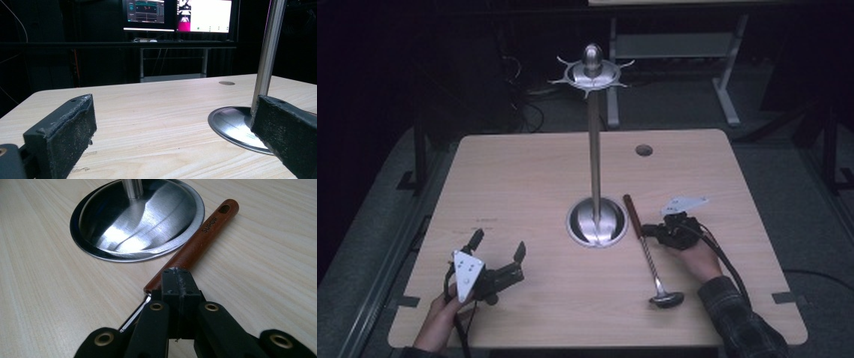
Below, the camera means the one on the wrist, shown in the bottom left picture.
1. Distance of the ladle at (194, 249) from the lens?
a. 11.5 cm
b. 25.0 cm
a
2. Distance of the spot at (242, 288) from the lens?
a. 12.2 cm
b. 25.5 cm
a
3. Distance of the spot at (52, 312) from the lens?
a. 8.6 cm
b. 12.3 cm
b
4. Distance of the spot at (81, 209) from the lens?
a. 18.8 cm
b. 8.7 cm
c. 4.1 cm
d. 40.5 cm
a
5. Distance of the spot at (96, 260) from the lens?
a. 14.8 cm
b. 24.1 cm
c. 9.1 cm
a
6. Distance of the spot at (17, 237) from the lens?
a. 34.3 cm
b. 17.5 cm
b
